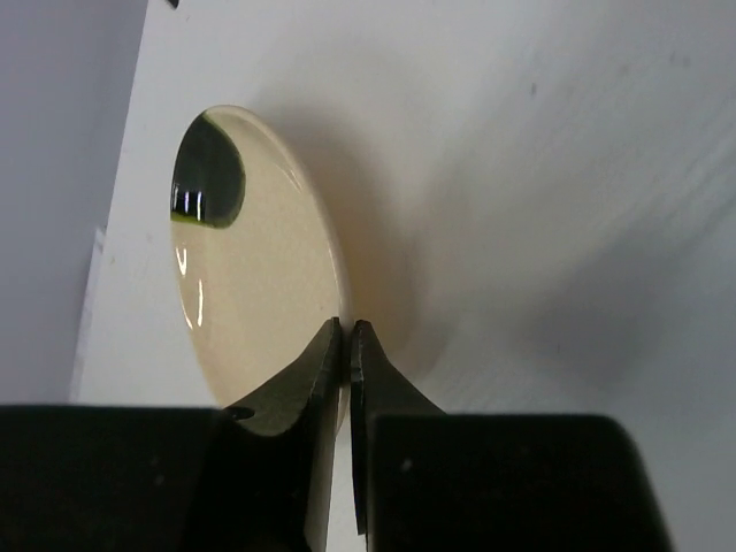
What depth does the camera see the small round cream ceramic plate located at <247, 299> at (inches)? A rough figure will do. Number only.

8

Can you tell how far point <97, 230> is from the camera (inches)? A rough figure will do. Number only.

17

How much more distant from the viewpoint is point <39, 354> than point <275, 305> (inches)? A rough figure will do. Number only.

12

